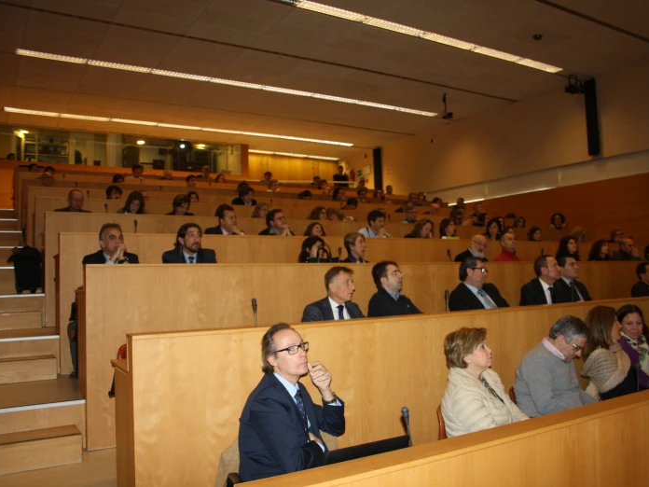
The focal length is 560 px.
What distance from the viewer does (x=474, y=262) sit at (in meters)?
4.06

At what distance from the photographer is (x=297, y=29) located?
718cm

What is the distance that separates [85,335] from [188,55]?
5.68 meters

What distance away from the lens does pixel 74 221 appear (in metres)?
4.90

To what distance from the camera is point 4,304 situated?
451 centimetres

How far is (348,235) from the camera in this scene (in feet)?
15.1

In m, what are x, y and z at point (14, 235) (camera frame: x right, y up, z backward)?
(-3.62, 0.09, -6.51)

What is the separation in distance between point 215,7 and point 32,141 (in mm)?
7564

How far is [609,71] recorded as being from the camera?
9058 mm

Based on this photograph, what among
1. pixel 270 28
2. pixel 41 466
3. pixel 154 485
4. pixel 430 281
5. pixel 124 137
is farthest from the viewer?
pixel 124 137

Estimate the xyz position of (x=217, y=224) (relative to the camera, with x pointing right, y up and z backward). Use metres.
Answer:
(-1.16, 0.21, -6.04)

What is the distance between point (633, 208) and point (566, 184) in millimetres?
1226

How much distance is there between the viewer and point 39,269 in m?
4.89

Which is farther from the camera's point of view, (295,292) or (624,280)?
(624,280)

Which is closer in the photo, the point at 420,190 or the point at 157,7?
the point at 157,7

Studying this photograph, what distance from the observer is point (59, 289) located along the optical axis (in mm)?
4049

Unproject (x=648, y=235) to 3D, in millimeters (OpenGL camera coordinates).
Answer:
(5220, 128, -8980)

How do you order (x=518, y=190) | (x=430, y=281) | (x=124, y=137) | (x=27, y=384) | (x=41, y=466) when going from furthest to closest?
(x=124, y=137) > (x=518, y=190) > (x=430, y=281) > (x=27, y=384) > (x=41, y=466)

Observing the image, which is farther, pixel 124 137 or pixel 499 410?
pixel 124 137

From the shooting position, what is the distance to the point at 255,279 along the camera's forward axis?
3737mm

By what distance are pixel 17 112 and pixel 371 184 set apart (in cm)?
816

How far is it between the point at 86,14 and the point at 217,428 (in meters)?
5.92

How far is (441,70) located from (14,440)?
7.73 meters
